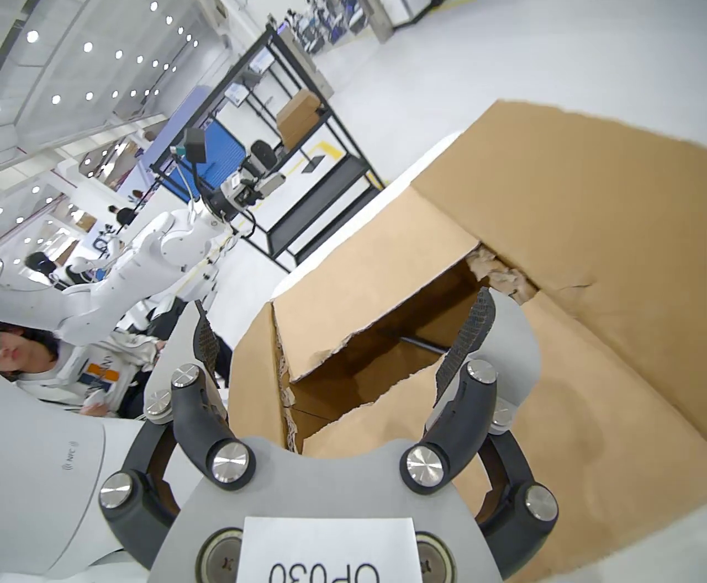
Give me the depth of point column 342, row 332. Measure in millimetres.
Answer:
Its depth is about 266 mm.
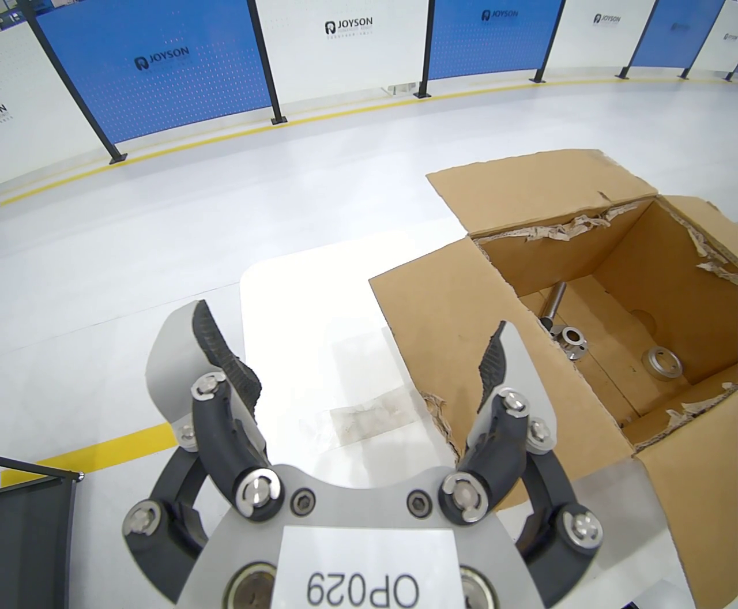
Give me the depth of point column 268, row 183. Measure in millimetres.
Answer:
Its depth is about 1814 mm.
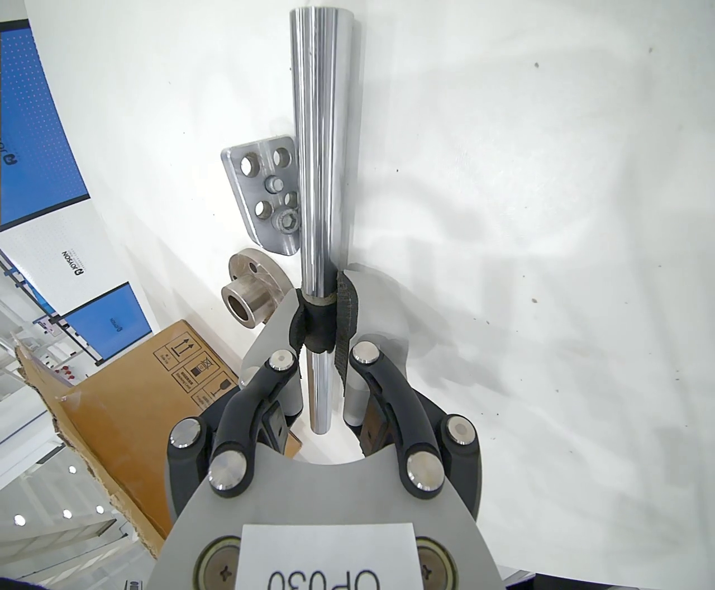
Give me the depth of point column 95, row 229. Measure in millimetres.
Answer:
Its depth is about 2713 mm.
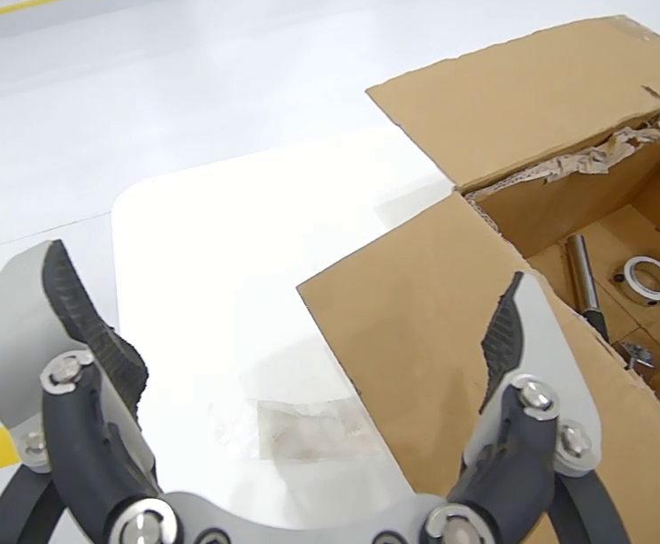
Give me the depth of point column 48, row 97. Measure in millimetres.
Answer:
Its depth is about 1609 mm.
